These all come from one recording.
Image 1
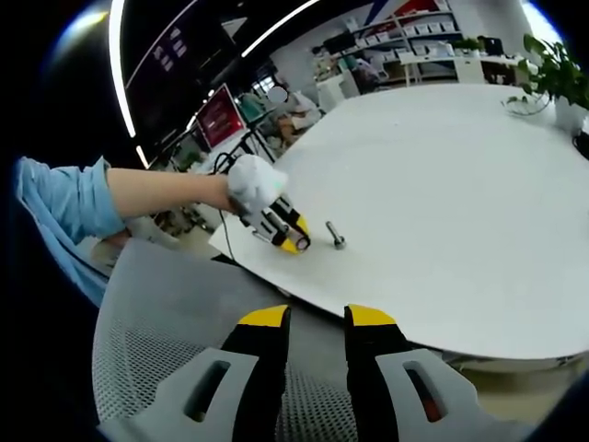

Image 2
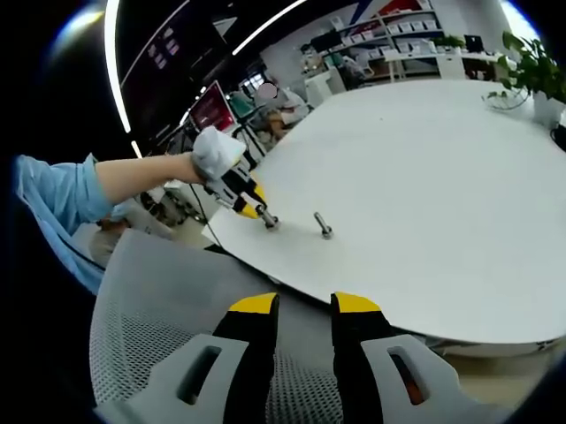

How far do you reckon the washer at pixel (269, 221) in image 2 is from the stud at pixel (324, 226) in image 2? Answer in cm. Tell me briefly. Roughly 14.7 cm.
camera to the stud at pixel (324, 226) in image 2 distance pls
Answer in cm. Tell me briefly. The stud at pixel (324, 226) in image 2 sits about 32.0 cm away.
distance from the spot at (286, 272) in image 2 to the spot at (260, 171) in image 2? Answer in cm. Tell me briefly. Around 48.9 cm.
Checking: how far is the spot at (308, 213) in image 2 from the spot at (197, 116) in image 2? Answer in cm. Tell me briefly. Looks like 86.1 cm.
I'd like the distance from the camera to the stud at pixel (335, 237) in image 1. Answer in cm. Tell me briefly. Approximately 32.2 cm.
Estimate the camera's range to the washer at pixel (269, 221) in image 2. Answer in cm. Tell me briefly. The depth is 41.9 cm.
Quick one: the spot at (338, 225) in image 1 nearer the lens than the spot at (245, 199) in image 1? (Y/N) N
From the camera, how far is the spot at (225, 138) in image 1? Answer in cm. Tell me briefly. Close to 80.2 cm.
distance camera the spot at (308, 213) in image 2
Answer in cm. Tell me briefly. Depth: 40.6 cm.
